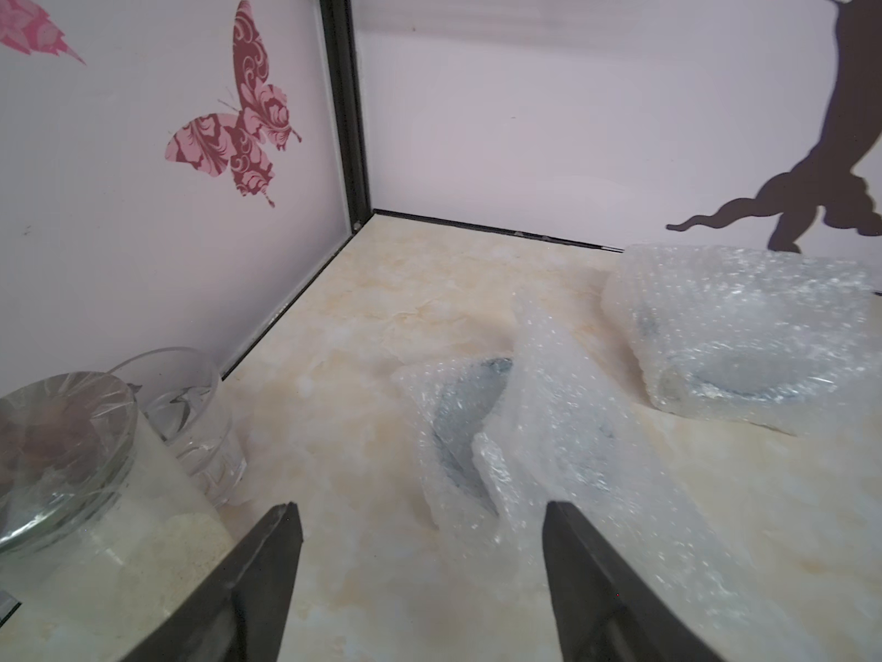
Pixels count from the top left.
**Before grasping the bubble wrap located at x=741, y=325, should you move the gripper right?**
yes

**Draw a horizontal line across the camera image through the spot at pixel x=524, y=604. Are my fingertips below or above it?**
above

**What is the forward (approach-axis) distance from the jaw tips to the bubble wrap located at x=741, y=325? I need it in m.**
0.179 m

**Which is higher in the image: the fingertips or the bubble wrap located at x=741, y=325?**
the bubble wrap located at x=741, y=325

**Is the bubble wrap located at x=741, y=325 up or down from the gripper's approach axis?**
down

